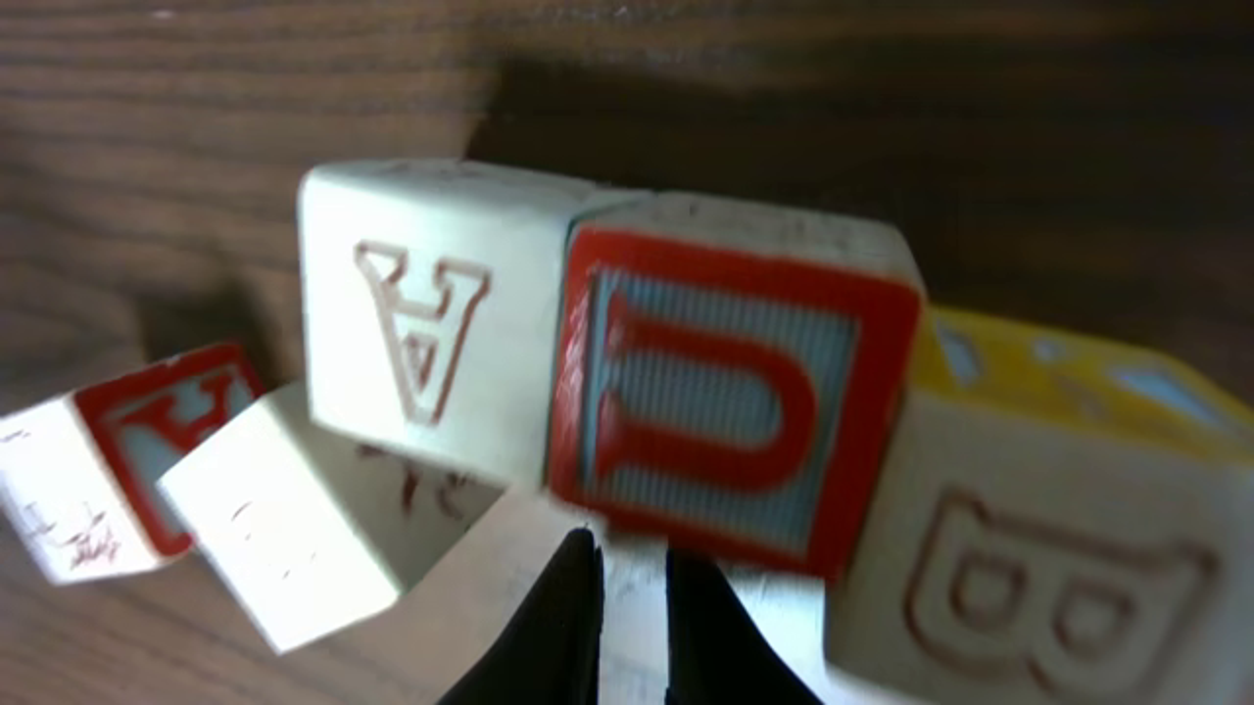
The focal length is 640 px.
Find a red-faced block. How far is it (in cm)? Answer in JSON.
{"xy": [741, 302], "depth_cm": 5.2}
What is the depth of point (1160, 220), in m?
0.065
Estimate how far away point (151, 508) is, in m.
0.095
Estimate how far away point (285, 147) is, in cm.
10.0
